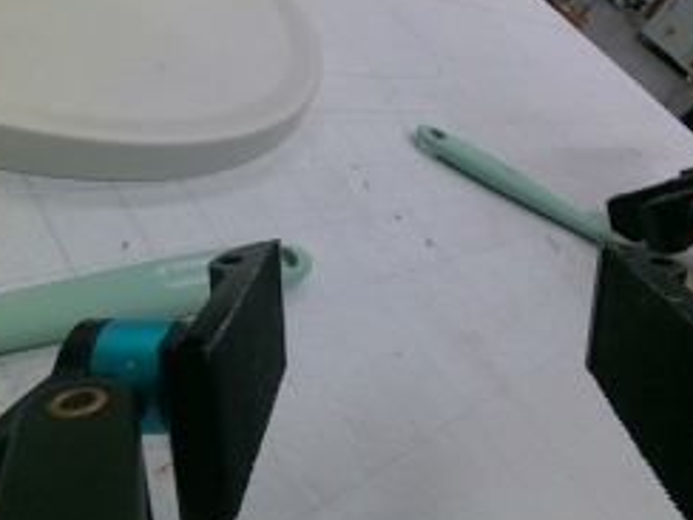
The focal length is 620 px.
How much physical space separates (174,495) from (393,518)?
5.3 cm

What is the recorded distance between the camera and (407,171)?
0.243 m

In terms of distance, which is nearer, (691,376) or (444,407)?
(691,376)

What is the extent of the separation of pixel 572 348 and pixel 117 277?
6.03 inches

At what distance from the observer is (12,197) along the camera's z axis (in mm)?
146

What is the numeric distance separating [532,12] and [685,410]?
55.5 cm

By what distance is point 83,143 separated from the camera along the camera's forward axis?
154 millimetres

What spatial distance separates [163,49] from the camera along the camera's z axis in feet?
0.651

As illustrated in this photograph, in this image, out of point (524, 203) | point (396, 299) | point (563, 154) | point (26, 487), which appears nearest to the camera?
point (26, 487)

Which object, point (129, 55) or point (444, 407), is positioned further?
point (129, 55)

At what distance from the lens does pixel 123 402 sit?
0.214ft

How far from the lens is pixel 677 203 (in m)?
0.260

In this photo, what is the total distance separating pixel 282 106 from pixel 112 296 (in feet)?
0.331

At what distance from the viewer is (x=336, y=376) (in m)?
0.155

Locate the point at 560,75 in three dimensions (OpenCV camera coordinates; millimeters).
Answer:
(163, -140, 457)

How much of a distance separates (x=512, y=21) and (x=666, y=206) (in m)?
0.289

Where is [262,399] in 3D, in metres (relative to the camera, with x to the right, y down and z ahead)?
(-0.012, 0.019, 0.087)

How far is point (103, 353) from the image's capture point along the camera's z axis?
0.073 m

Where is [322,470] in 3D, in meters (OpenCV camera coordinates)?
(-0.005, 0.046, 0.135)

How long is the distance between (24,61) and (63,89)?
1.3cm

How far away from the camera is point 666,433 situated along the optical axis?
7.8 cm

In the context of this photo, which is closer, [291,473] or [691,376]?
[691,376]

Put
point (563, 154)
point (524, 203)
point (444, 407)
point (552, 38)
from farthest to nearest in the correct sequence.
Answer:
point (552, 38) > point (563, 154) > point (524, 203) > point (444, 407)
